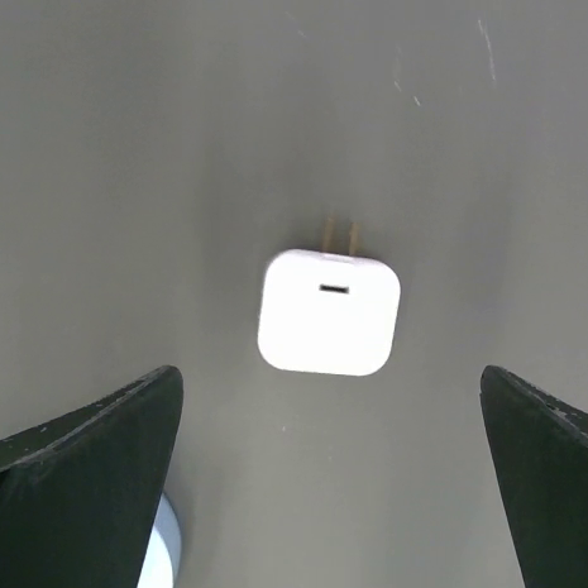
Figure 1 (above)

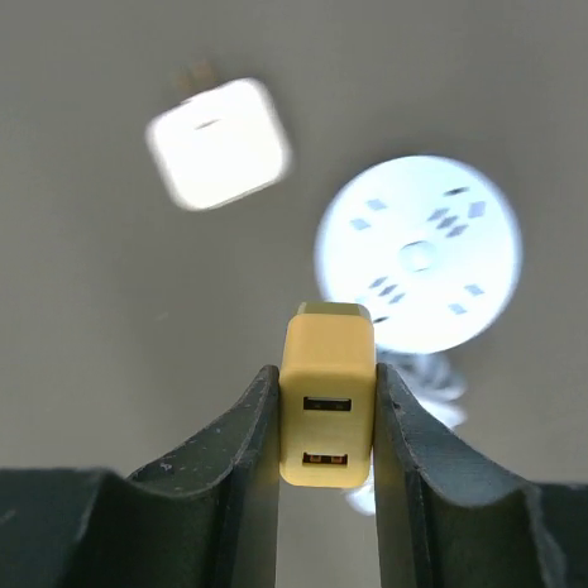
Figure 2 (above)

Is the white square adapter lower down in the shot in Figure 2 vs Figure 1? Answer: no
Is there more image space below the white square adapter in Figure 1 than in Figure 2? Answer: no
